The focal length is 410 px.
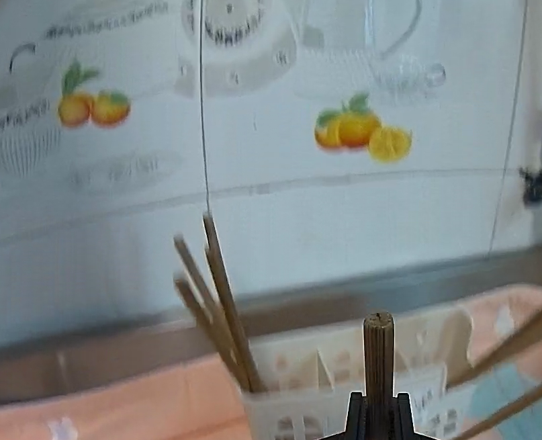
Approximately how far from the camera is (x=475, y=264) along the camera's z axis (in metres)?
0.446

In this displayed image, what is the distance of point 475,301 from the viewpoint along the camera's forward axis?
1.454 feet

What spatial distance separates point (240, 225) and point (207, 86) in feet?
0.427

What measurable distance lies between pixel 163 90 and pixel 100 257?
15.7 cm

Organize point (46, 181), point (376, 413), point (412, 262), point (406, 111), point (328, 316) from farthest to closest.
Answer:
point (412, 262) → point (328, 316) → point (406, 111) → point (46, 181) → point (376, 413)

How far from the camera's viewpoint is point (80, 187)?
0.340 m

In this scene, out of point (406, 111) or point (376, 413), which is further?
point (406, 111)

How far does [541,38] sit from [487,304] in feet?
1.101

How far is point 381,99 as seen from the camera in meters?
0.368

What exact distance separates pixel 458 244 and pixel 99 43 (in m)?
0.430

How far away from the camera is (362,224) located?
0.413 metres

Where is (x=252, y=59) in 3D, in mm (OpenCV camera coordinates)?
(-21, -136, 334)

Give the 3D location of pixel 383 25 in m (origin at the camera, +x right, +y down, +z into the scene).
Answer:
(0.089, -0.181, 0.341)

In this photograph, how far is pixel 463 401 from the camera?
11.32 inches

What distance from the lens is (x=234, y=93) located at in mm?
342

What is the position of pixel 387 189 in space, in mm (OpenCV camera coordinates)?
(116, -32, 405)

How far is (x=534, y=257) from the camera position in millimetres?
455

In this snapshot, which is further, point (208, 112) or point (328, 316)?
point (328, 316)

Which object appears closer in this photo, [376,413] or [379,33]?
[376,413]

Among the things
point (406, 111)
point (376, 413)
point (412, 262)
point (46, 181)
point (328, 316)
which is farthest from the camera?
point (412, 262)

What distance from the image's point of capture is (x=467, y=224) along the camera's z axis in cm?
44.1

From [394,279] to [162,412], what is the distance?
28.1 centimetres

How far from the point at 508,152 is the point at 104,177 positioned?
0.420 metres
